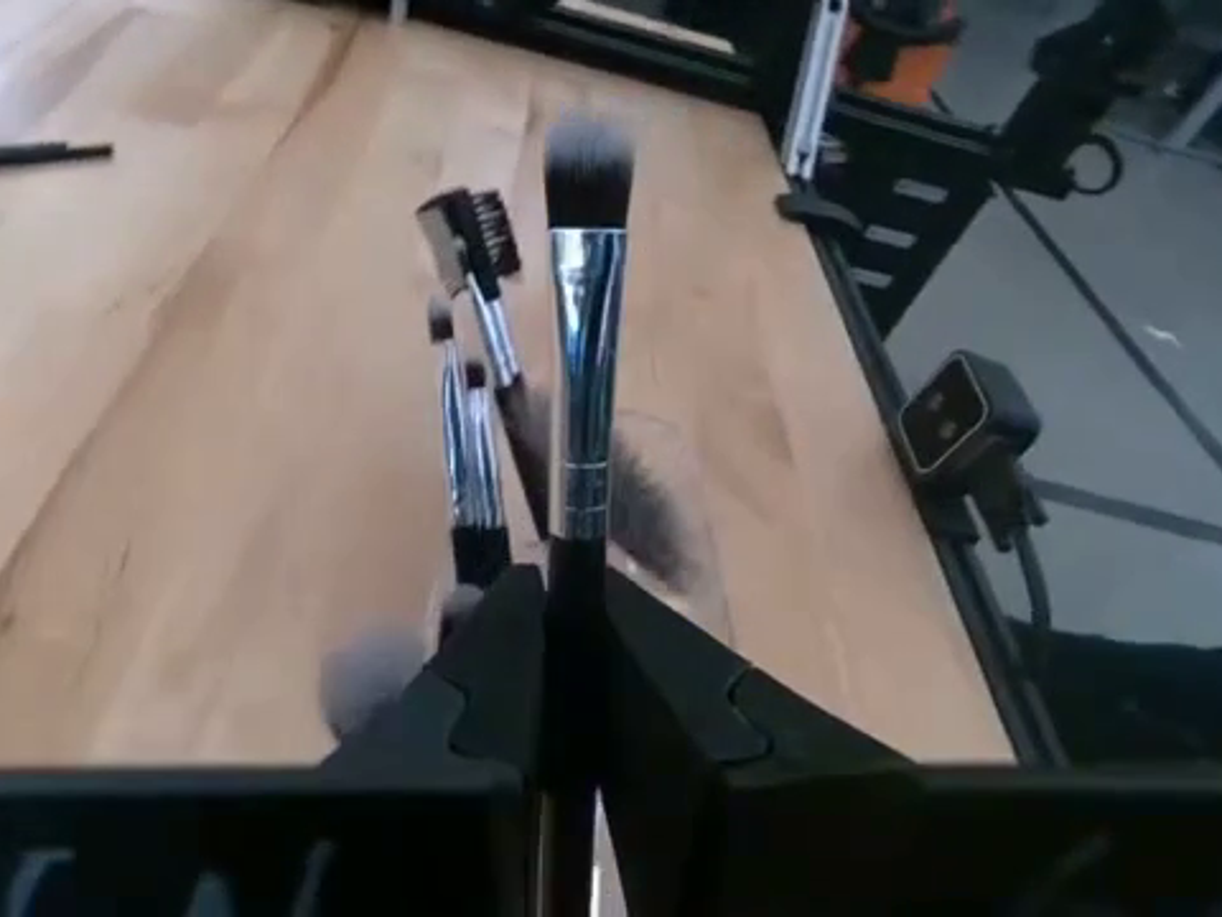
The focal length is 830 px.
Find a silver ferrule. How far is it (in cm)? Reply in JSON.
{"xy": [589, 250], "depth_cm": 8.8}
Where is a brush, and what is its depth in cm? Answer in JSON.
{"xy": [581, 459], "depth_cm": 9.0}
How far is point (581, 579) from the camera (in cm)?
9.1
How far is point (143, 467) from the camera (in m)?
0.284
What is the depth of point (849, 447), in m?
0.389
